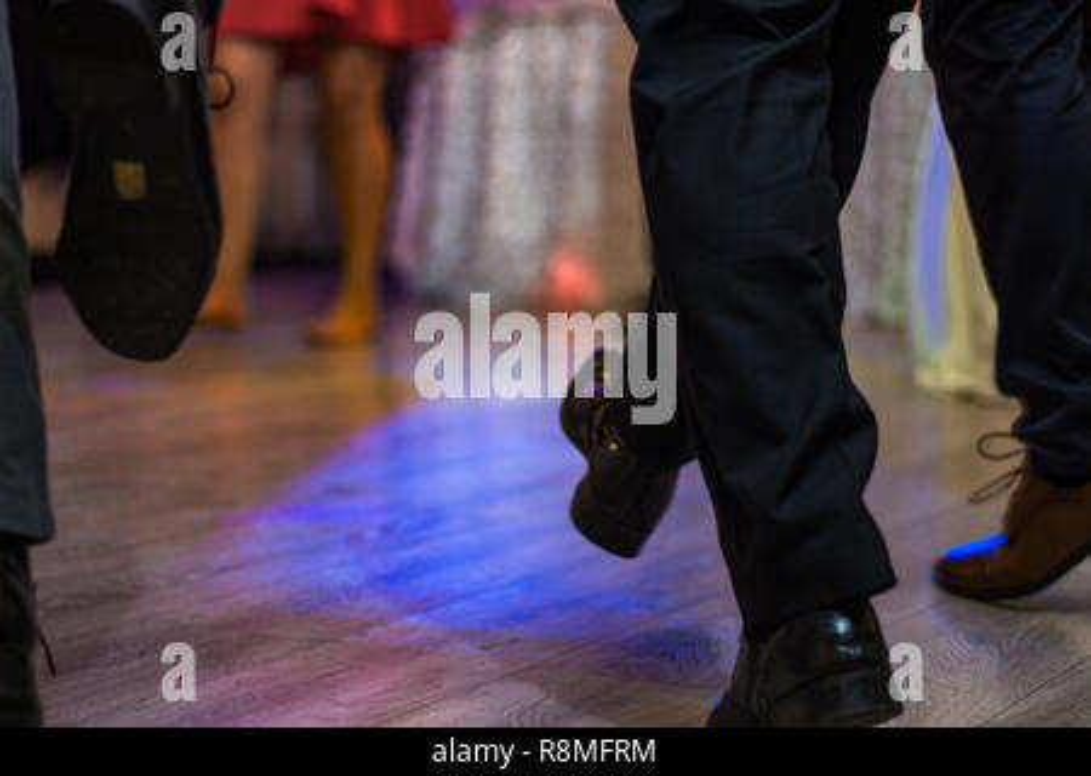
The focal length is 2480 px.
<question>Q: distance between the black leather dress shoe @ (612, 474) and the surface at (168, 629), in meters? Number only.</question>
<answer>0.44</answer>
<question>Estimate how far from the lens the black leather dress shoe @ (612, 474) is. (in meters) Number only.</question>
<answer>2.34</answer>
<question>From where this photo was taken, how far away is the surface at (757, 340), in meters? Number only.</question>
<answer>1.93</answer>
